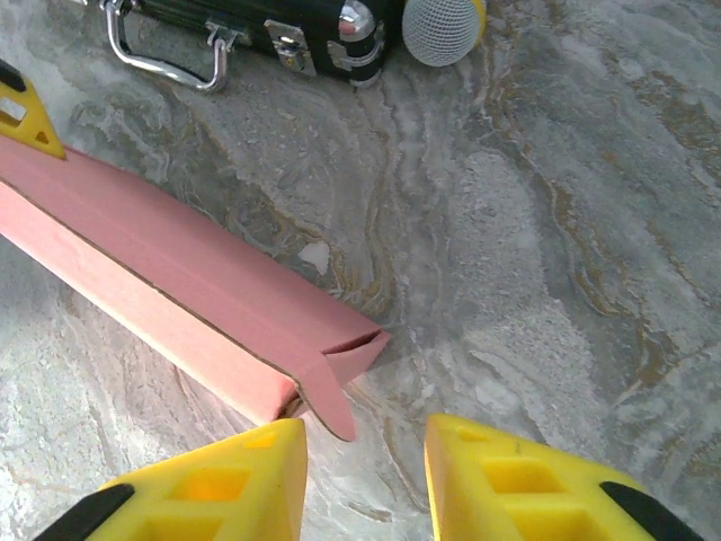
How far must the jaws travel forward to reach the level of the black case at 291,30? Around 22.8 centimetres to go.
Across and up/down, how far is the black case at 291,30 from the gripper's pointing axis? In the end effector's frame, pointing the fingers straight at the black case at 291,30 calls for a shift of 4.2 centimetres to the left and 9.0 centimetres up.
